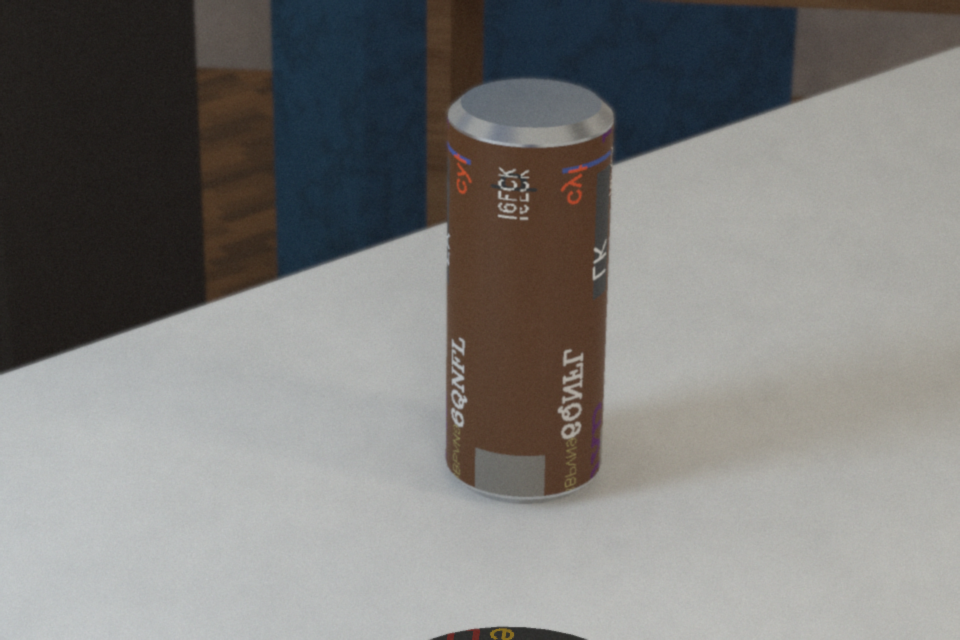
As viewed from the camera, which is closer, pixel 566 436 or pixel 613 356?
pixel 566 436

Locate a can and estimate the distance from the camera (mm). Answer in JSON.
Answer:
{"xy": [527, 287], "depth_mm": 769}

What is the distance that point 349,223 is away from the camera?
2469 mm

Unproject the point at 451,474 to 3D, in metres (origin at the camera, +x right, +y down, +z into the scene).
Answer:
(-0.010, 0.052, 0.817)

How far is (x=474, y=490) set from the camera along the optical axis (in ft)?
2.65

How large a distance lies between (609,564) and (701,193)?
31.6cm

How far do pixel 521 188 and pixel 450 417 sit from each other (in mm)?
94

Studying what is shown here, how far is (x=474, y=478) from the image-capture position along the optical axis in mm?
805

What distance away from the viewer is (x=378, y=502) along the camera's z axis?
0.81m

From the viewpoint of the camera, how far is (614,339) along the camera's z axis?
36.29 inches

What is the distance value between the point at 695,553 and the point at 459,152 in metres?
0.15

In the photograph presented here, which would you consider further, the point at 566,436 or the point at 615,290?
the point at 615,290

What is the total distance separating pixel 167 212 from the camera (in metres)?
2.31

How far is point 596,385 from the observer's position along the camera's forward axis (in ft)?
2.62

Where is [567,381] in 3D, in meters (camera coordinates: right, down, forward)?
(0.028, 0.020, 0.787)

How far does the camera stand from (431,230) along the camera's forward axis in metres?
1.01

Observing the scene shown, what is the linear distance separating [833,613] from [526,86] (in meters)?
0.19

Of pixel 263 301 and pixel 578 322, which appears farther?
pixel 263 301
